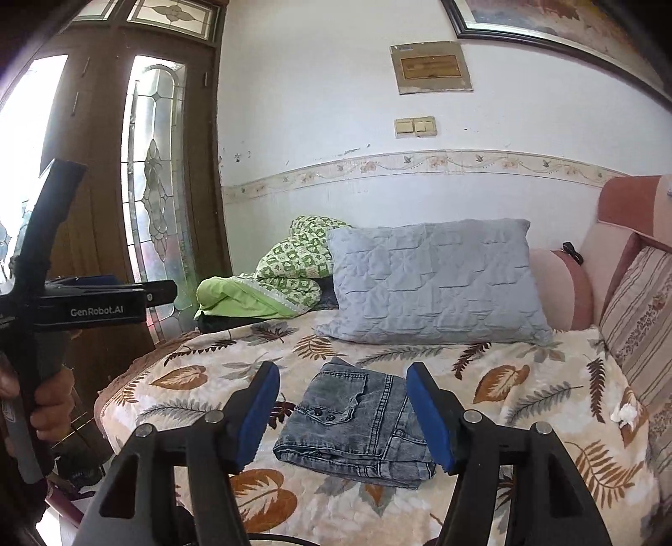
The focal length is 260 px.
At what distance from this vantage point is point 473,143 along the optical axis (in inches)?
31.01

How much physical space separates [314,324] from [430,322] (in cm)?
35.4

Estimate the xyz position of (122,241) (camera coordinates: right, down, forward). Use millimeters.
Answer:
(-896, -228, 764)

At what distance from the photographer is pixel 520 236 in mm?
610

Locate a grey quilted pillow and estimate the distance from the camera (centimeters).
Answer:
(431,282), 65.6 centimeters

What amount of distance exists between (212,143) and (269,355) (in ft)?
3.951

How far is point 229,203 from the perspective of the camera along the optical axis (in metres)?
1.338

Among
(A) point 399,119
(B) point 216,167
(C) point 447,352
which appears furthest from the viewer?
(B) point 216,167

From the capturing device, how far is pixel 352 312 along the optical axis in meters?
0.694

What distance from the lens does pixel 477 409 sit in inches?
15.65

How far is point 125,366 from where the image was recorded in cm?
78.6

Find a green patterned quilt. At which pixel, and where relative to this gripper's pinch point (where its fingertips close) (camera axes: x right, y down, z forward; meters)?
(276, 282), offset (-0.210, -0.085, 0.707)

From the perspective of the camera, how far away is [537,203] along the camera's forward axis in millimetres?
752

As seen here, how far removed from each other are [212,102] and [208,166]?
1.398 ft

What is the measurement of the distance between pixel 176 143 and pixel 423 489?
1.515m

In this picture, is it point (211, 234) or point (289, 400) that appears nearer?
point (289, 400)

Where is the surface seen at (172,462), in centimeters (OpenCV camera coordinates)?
(-5.8, 5.7, 6.1)

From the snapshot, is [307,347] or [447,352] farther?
[307,347]

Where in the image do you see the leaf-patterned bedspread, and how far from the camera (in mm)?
[524,389], 408 mm

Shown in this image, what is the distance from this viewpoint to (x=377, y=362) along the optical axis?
59.5 cm
